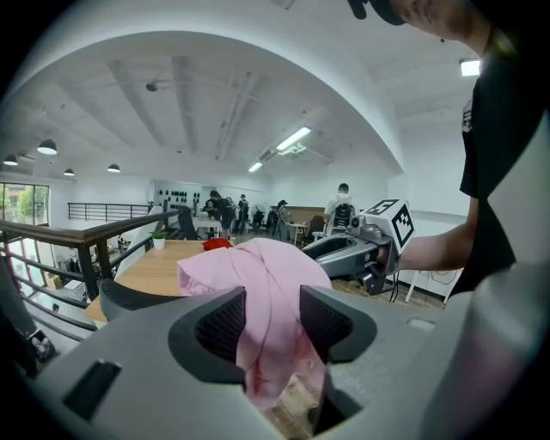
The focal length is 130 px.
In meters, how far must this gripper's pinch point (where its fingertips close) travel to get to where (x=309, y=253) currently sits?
0.123

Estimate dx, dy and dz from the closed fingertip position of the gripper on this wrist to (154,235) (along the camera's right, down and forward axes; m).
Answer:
(-1.072, 0.066, 0.791)

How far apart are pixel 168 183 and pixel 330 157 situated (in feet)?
20.266

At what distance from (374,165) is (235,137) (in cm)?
401.4

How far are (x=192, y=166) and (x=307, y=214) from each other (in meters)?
4.923

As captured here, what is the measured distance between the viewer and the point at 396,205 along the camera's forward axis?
0.544 ft

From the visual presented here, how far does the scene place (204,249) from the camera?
1.069 meters

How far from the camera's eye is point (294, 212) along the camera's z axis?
185.70 inches

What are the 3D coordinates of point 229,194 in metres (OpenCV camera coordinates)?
(-1.879, -1.148, 5.170)

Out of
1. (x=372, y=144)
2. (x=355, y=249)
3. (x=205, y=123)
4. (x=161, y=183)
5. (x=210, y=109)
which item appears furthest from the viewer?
(x=161, y=183)

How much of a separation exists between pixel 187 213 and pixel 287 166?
13.389 ft

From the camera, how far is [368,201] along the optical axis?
2498 millimetres

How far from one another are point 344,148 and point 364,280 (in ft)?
12.837

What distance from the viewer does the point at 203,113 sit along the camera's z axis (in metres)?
2.563

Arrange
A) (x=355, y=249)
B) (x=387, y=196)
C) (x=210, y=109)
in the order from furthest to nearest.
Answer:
(x=210, y=109) > (x=387, y=196) > (x=355, y=249)

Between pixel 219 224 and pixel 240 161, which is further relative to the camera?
pixel 240 161

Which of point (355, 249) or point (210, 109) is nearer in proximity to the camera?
point (355, 249)

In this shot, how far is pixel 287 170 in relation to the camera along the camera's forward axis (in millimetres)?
5085

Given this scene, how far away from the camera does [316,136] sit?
9.298 feet

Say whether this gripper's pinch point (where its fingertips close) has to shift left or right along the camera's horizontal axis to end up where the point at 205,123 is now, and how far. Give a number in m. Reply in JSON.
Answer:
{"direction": "left", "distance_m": 2.034}

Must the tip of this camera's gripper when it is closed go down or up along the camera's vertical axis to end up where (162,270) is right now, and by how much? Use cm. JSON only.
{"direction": "down", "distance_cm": 24.2}

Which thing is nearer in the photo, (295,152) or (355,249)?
(355,249)

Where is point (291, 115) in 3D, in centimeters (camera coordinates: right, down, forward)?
(38.2, -248.9, 252.5)

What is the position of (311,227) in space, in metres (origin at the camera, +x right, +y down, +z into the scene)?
(1.103, 0.153, 3.886)

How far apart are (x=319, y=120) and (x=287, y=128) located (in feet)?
3.135

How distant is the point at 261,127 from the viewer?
3.133 meters

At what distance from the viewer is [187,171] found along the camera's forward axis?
455.6 cm
